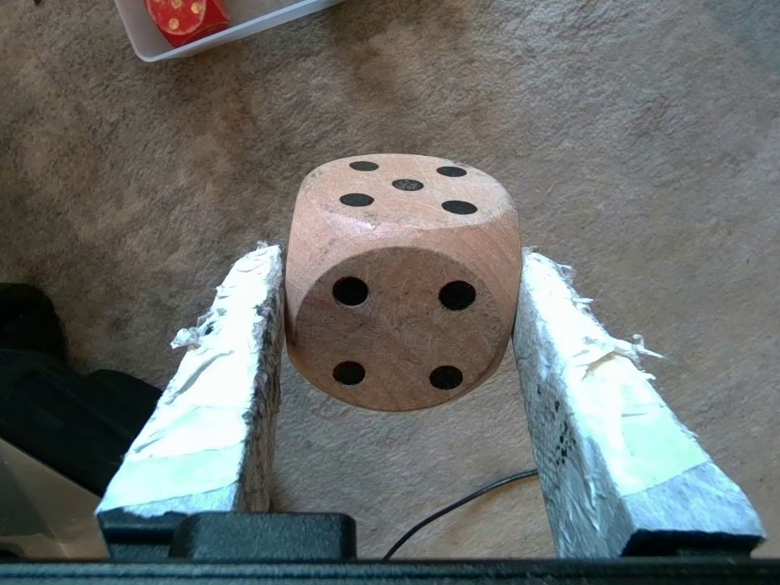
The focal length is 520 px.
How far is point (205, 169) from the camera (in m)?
0.487
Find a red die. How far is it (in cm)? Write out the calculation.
Location: (182, 27)
Endpoints: (155, 23), (228, 23)
Size in the image = 228 − 155 = 73 px
Actual size ≈ 5.6 cm
Distance = focal length × actual size ÷ size in the image = 520 × 5.6 ÷ 73 = 39.9 cm
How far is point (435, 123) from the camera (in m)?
0.471
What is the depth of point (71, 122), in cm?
47.6
